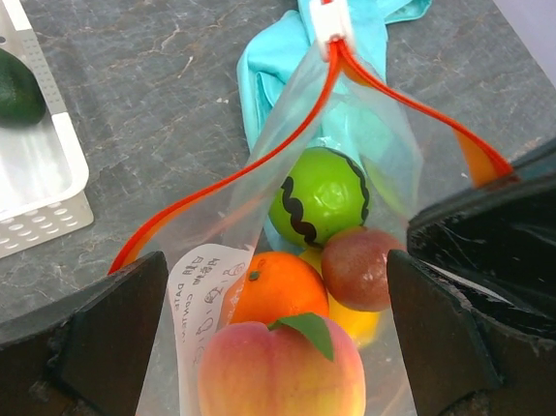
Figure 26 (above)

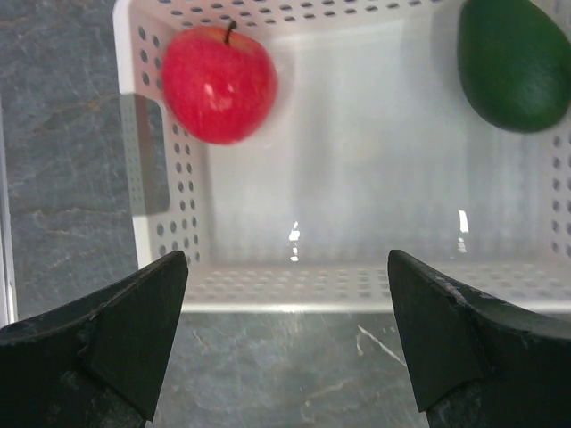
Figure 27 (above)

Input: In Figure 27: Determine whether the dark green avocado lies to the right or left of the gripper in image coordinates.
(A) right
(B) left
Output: A
